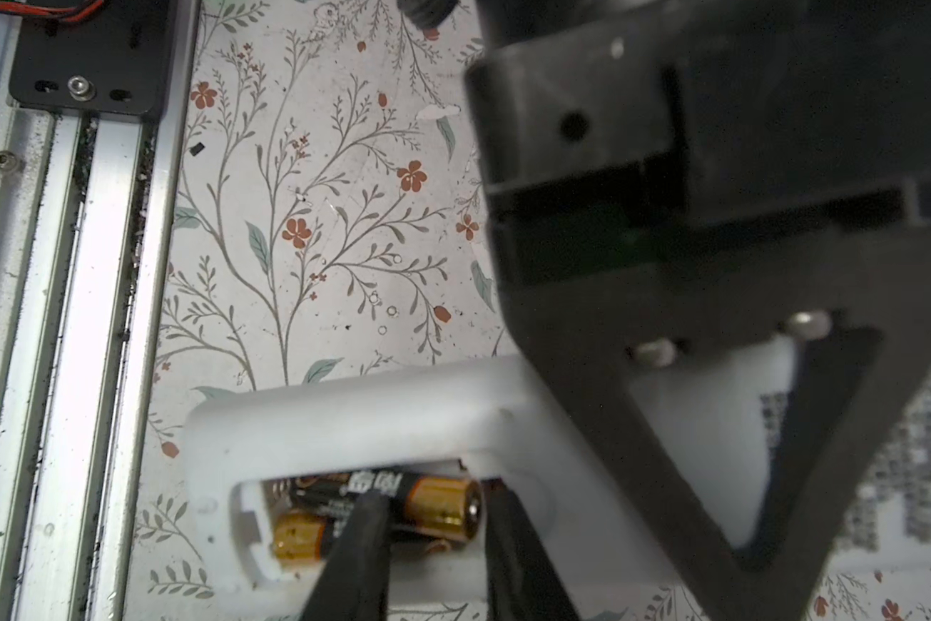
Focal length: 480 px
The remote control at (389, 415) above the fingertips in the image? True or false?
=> true
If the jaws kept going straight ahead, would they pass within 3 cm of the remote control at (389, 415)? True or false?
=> true
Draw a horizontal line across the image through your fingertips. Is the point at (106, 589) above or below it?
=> below
